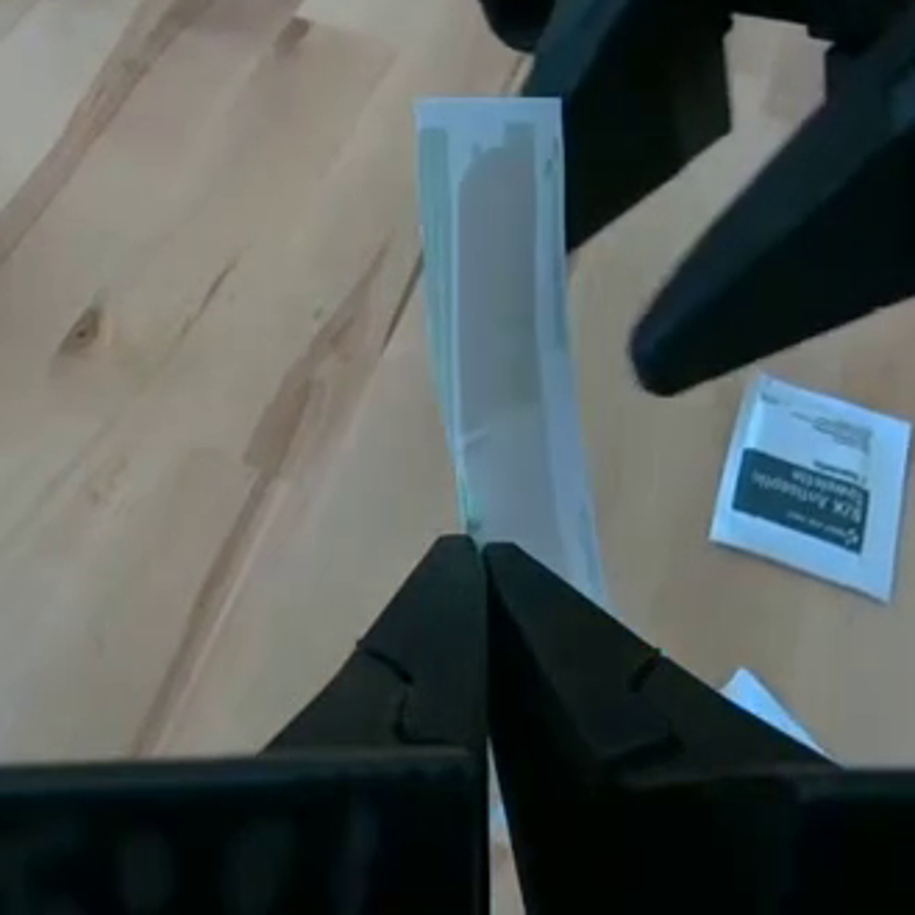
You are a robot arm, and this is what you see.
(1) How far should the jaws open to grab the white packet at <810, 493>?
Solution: About 49 millimeters
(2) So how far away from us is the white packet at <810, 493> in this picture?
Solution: About 251 millimeters
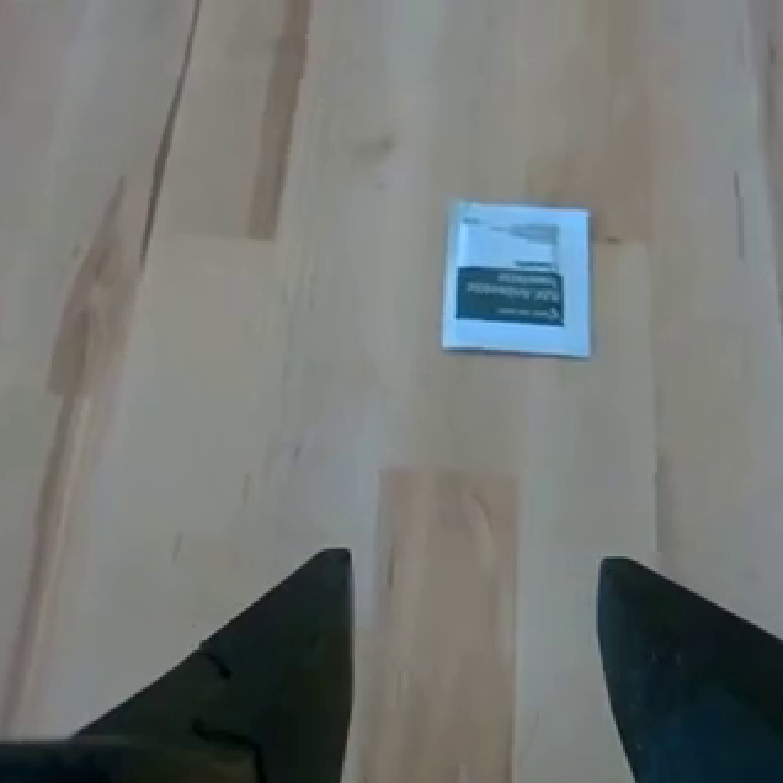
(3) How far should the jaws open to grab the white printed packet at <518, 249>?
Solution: About 49 millimeters
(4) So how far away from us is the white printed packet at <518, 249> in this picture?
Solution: About 277 millimeters
